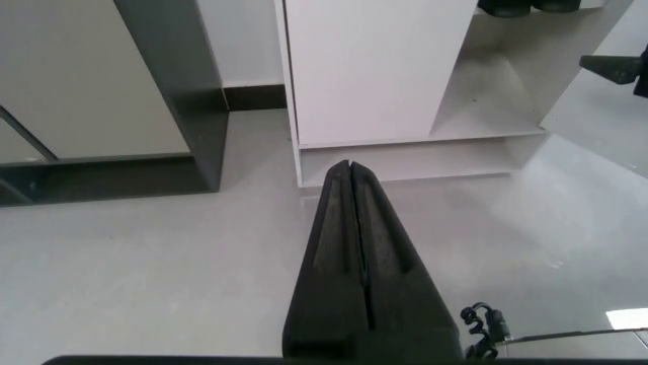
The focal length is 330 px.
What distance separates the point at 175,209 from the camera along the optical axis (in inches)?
25.13

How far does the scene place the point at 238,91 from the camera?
2.448 feet

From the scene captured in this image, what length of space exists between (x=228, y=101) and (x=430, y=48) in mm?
490

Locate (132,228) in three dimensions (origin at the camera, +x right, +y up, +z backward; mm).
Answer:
(-354, -76, -618)

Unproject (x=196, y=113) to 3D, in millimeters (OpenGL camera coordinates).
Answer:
(-211, 126, -560)

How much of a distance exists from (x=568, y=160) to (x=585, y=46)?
320 millimetres

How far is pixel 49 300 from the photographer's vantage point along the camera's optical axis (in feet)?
1.807

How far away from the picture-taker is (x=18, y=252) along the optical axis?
1.953 feet

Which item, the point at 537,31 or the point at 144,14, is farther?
the point at 537,31

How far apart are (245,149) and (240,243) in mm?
217

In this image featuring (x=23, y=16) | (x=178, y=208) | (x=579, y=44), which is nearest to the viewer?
(x=23, y=16)

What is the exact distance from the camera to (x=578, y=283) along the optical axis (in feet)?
1.865

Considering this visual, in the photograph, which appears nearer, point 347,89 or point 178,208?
point 347,89

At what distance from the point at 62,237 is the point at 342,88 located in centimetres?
57.6

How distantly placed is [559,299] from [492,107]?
0.347 meters

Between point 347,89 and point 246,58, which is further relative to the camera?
point 246,58

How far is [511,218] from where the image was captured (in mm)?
635

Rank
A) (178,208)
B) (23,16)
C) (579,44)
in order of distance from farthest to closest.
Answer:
(178,208) > (579,44) > (23,16)

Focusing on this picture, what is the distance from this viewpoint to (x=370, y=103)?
0.496 meters

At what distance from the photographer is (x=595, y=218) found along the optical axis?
0.635 m

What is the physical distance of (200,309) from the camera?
54.3 cm

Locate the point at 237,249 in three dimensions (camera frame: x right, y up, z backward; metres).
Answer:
(-0.152, -0.111, -0.598)

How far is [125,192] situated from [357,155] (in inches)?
18.00
